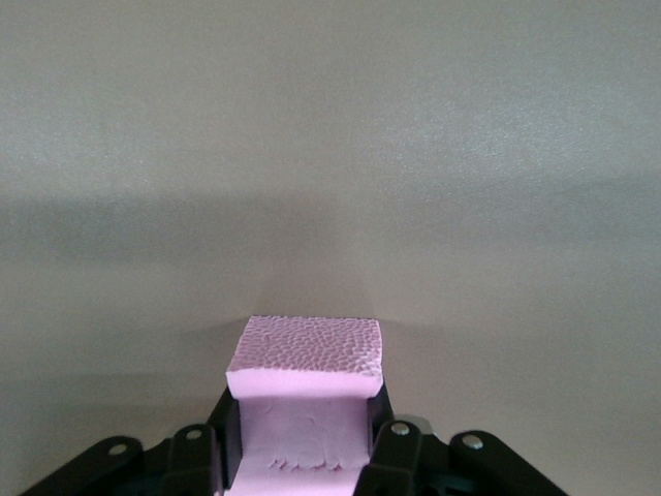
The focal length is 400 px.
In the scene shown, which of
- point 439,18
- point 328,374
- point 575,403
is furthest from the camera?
point 575,403

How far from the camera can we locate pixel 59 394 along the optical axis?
0.197 m

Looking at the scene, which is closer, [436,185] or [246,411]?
[246,411]

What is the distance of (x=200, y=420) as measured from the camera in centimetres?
20.0

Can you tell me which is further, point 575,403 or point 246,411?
point 575,403

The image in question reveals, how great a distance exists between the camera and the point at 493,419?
203 mm

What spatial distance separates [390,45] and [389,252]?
9.2 centimetres

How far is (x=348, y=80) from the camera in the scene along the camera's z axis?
0.176 m

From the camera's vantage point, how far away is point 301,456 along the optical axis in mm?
133

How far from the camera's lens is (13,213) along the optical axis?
0.600 feet

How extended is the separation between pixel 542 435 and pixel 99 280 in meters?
0.234

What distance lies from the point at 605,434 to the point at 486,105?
178mm

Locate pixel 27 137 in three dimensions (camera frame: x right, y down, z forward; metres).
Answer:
(-0.137, -0.050, 0.178)

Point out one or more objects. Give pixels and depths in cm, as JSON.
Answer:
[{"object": "pink cube", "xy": [306, 398], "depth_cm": 13.3}]

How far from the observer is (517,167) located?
183mm

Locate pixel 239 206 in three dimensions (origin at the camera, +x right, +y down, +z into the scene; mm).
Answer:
(-43, -20, 184)

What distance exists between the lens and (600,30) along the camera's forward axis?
6.84 inches

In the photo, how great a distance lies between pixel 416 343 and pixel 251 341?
0.084 m
